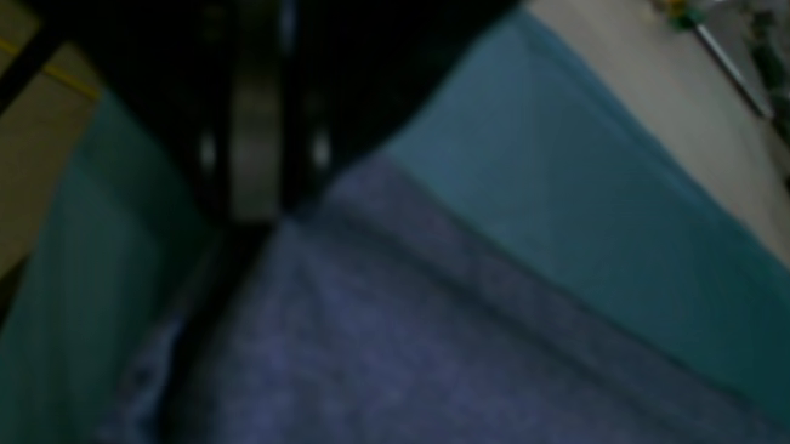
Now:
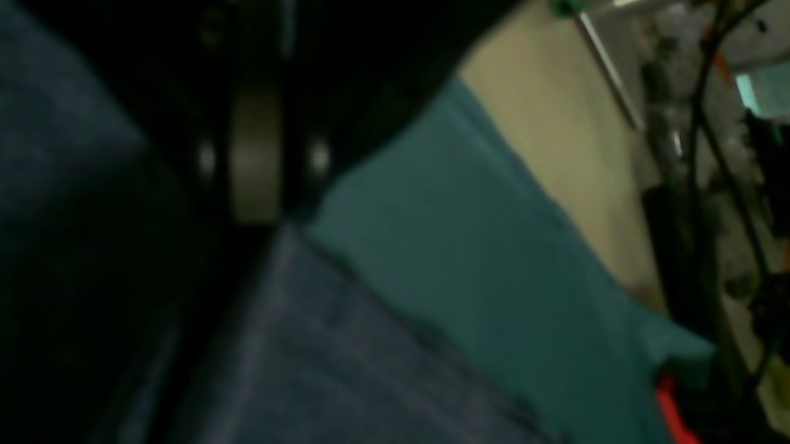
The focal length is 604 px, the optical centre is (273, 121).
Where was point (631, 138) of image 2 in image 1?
[761, 127]
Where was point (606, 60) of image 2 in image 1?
[725, 59]
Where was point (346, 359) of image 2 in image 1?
[660, 406]
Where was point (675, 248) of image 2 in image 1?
out of view
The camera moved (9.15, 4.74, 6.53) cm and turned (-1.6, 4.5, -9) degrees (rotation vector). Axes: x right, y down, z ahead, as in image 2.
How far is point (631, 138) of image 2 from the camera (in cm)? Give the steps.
In image 1: (761, 127)
Lens distortion: too large to triangulate
Depth ≈ 72.5 cm
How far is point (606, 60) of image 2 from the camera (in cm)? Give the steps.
In image 1: (725, 59)
Lens distortion: too large to triangulate
Depth ≈ 72.3 cm
